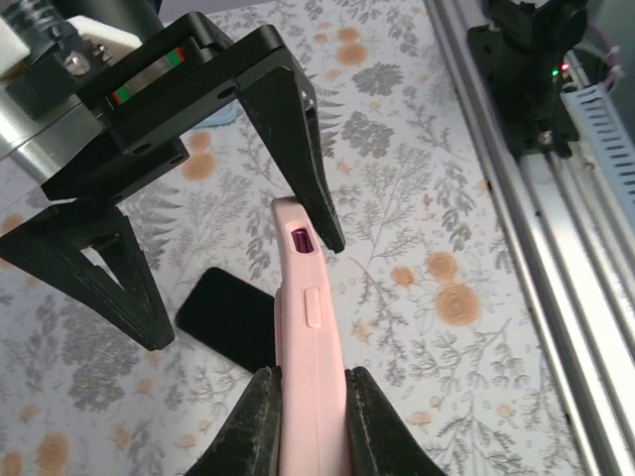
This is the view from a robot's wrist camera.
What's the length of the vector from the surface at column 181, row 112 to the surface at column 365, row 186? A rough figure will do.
About 336 mm
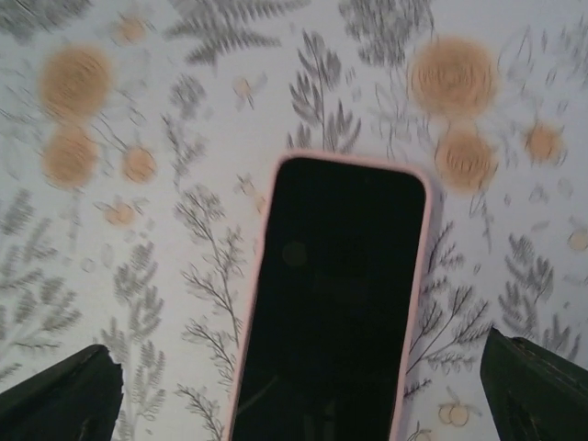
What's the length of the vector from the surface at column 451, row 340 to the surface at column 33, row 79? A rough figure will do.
About 252 mm
